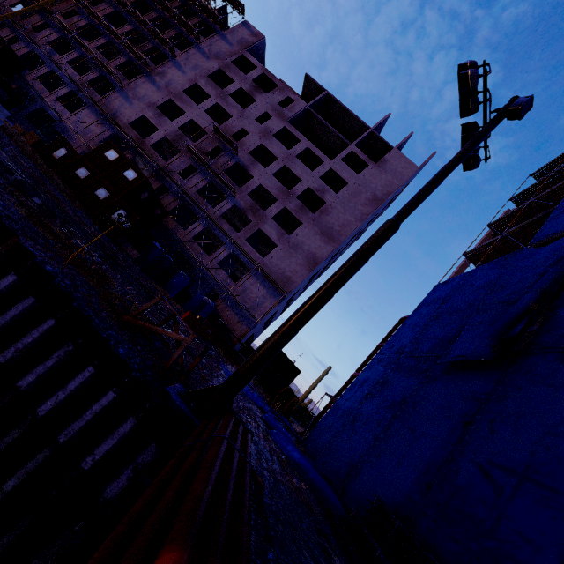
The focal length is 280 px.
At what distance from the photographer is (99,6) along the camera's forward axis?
123ft

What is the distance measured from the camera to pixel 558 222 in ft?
48.0

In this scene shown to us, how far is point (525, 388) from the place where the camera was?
814cm

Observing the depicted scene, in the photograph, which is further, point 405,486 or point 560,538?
point 405,486

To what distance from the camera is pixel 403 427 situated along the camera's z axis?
37.0ft

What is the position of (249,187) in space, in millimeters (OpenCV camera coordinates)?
(-3703, -10907, 32469)

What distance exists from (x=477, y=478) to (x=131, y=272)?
58.6ft

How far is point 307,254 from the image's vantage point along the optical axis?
30953 millimetres

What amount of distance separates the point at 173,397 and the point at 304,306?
9.25ft

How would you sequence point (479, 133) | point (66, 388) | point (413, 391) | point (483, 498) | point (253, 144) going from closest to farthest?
point (66, 388) < point (483, 498) < point (479, 133) < point (413, 391) < point (253, 144)

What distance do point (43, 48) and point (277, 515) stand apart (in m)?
50.0

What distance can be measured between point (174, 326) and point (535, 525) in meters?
8.48

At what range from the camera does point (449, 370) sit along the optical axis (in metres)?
11.8

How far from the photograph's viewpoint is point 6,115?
10.3 m

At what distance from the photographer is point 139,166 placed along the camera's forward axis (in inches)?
1542

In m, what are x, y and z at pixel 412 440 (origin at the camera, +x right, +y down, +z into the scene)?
(4.75, 5.74, 10.23)

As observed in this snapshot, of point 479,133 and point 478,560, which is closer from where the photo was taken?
point 478,560

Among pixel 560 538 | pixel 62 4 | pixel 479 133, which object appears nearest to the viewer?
pixel 560 538

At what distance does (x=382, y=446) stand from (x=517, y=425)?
537 centimetres

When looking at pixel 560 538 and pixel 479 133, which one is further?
pixel 479 133

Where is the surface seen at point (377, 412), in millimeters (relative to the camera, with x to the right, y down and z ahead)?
(4697, 6428, 13852)

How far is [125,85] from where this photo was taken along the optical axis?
34.3 meters

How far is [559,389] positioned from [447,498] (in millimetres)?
4061
